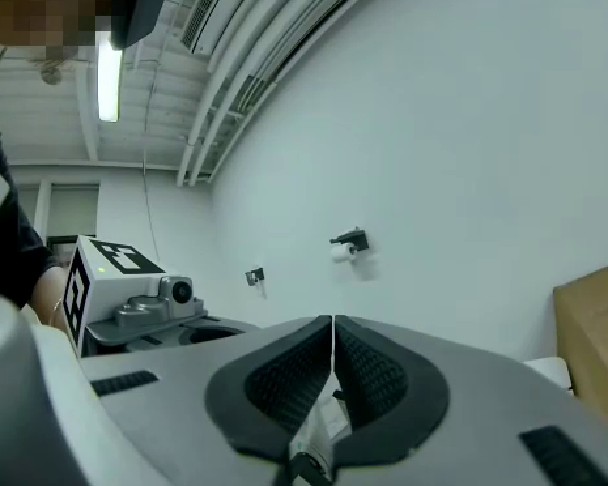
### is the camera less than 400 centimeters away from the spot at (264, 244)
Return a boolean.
True

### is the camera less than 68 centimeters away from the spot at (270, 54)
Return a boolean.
False

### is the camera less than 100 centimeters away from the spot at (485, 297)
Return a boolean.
True

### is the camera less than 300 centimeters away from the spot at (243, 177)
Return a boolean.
True

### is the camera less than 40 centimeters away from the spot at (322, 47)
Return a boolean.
False

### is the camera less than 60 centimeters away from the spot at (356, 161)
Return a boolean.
False

